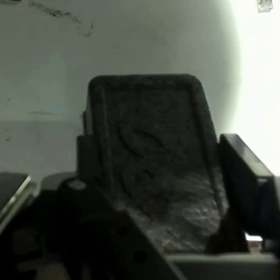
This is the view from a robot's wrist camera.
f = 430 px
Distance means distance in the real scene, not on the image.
straight-line distance the spot at (33,141) to the spot at (227,120) ... 111 millimetres
sensor-to-spot at (50,263) distance ... 121 millimetres
distance from the spot at (153,50) to the spot at (50,263) ... 154 millimetres
point-to-point distance the spot at (5,129)–the spot at (64,141) ... 35 millimetres
camera-nearest of the spot at (155,125) and the spot at (153,50) ... the spot at (155,125)
estimated depth of the spot at (33,141) ... 239 millimetres
